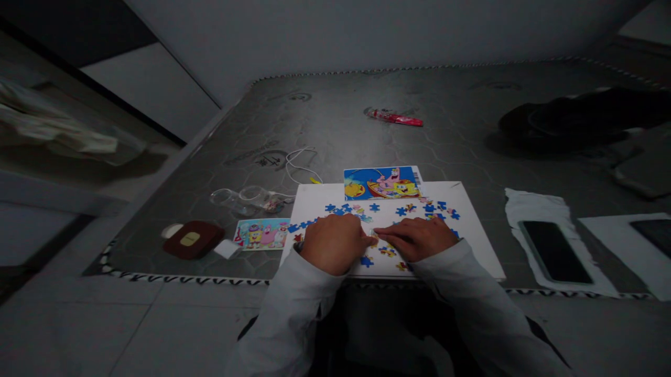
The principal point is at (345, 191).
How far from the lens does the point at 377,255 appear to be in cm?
26.8

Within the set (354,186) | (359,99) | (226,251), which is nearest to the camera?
(354,186)

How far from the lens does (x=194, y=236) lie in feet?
1.36

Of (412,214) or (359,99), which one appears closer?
(412,214)

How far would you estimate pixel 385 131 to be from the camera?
0.65m

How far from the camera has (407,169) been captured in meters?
0.36

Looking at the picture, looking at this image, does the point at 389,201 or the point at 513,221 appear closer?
the point at 389,201

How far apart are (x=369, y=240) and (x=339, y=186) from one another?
155 mm

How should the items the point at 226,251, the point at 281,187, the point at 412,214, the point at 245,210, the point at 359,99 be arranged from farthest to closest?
the point at 359,99 > the point at 281,187 > the point at 245,210 > the point at 226,251 > the point at 412,214

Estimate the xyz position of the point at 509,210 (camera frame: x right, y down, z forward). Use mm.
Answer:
(417, 64, 414)

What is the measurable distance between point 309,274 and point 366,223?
164 mm

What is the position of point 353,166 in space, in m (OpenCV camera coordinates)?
(0.025, -0.109, 0.546)

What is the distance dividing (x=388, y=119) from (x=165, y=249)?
2.948 ft

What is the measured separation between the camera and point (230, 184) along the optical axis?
0.54 m

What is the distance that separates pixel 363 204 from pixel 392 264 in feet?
0.46

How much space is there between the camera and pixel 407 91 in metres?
0.84

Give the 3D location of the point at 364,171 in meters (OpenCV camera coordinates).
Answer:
(0.041, -0.057, 0.362)

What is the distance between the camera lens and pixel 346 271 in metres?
0.17

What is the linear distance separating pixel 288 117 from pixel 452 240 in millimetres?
876

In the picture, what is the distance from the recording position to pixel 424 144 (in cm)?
59.4

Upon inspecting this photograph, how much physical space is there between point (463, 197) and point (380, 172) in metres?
0.17

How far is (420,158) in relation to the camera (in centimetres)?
55.0

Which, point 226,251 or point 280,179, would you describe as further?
point 280,179
